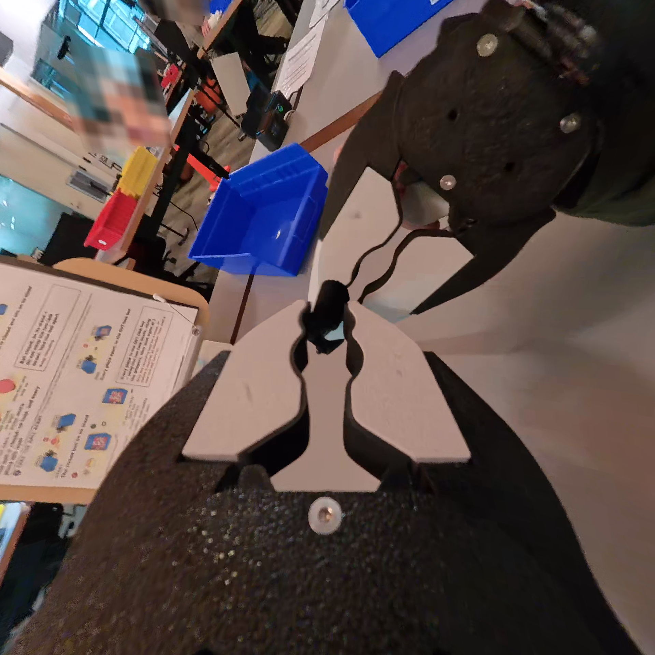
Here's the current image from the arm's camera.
<question>More than 0.3 m between the camera and the surface at column 452, row 9? Return a boolean.</question>
<answer>True</answer>
<question>More than 8 m between the camera and the surface at column 201, row 203? Return a boolean.</question>
<answer>False</answer>
<question>More than 0.4 m between the camera and the surface at column 569, row 485? Return a boolean.</question>
<answer>False</answer>
<question>More than 0.2 m between the camera and the surface at column 41, row 497? Return a boolean.</question>
<answer>True</answer>
<question>More than 0.3 m between the camera and the surface at column 182, row 366? Return a boolean.</question>
<answer>True</answer>
<question>More than 4 m between the camera and the surface at column 38, row 605? Return a boolean.</question>
<answer>False</answer>
<question>From where this photo was taken, how far away is the surface at column 39, row 549? In m, please. Tell me briefly.</question>
<answer>Roughly 1.404 m.</answer>
